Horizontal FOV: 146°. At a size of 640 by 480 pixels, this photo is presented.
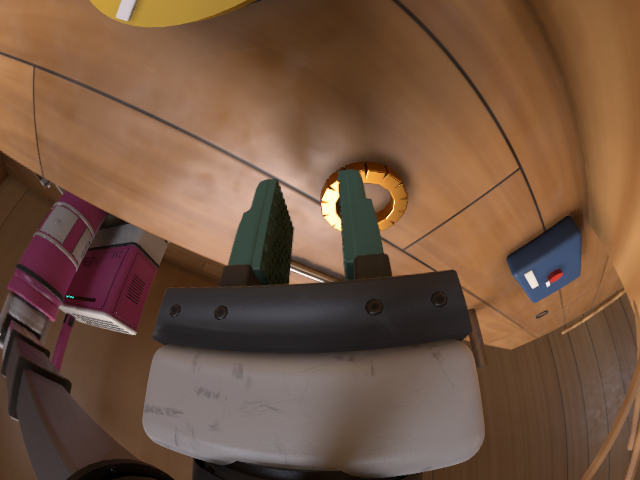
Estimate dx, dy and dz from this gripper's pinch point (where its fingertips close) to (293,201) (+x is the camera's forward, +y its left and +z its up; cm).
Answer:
(3.6, 1.4, 0.6)

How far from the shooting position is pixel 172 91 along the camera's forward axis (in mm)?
102

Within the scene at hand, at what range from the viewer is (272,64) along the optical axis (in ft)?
0.318

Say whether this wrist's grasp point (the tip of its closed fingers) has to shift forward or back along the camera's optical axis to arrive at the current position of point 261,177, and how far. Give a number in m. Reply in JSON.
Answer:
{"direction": "forward", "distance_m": 0.021}

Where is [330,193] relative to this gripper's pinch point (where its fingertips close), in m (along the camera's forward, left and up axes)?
(0.018, -0.010, 0.008)

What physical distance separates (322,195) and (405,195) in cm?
5.2

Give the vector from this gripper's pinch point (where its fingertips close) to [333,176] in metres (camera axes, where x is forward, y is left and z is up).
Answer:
(0.015, -0.011, 0.018)

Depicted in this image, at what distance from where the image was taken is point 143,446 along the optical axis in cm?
81.1

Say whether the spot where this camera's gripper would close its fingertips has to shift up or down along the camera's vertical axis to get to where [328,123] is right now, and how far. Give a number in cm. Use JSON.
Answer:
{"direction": "up", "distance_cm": 4.2}

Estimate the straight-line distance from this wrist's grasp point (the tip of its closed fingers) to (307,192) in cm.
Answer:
3.3

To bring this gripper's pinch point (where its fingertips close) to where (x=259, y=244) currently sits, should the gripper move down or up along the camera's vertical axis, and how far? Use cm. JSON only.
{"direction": "down", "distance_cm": 2.1}

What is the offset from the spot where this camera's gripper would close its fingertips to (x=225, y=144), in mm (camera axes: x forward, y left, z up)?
(1, 51, 36)

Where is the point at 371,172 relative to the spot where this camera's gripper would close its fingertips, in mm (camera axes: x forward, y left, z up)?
(5, -32, 18)

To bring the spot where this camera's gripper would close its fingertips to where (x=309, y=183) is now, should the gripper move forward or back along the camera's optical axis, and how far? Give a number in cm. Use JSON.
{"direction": "forward", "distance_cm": 2.5}

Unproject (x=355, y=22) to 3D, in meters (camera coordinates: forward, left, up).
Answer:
(0.080, -0.016, 0.096)

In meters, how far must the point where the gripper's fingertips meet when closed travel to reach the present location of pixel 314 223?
0.053

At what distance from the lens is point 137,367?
106.9 centimetres

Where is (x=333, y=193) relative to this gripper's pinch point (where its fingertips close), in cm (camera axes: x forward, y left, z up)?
(1.8, -1.1, 0.8)

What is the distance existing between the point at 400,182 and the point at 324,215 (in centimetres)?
5.3

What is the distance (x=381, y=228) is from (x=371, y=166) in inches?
1.99
